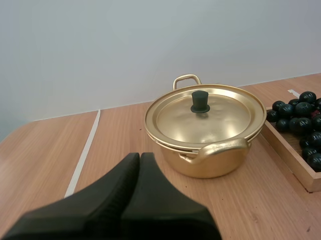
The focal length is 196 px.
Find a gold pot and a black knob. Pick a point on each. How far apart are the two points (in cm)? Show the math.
Gold pot: at (206, 131), depth ≈ 24.5 cm
Black knob: at (200, 101), depth ≈ 26.8 cm
Gap across the image ≈ 4.0 cm
Depth gap = 26.8 - 24.5 = 2.3 cm
Straight-line distance = √(gap across the image² + depth gap²) = √(4.0² + 2.3²) = 4.6 cm
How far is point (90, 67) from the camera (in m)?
0.441
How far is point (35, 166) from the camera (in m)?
0.350
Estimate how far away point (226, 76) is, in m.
0.478
